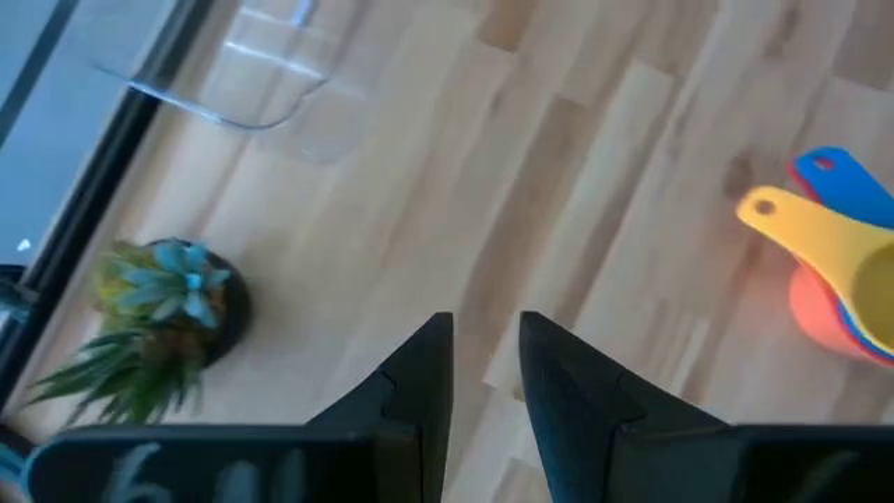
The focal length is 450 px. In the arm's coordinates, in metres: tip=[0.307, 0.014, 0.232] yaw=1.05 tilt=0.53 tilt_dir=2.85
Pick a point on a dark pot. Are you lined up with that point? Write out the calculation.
Dark pot: pixel (238, 299)
Spot straight below the gripper: (506, 331)
Gap right in the image ≈ -0.203 m
Gap up in the image ≈ 0.024 m
Image right, in the arm's axes = (cos(yaw), sin(yaw)) = (cos(1.05), sin(1.05)) = (0.498, 0.867)
Image up, in the arm's axes = (-sin(yaw), cos(yaw)) = (-0.867, 0.498)
Move = gap right * image right + gap up * image up = -0.203 * (0.498, 0.867) + 0.024 * (-0.867, 0.498) = (-0.122, -0.164) m
Goal = tip + move = (0.307, 0.014) + (-0.122, -0.164) = (0.185, -0.150) m
Length of the move = sqrt((-0.122)^2 + (-0.164)^2) = 0.204 m
Lined up (within 0.02 m)? 0.204 >= 0.02, so no
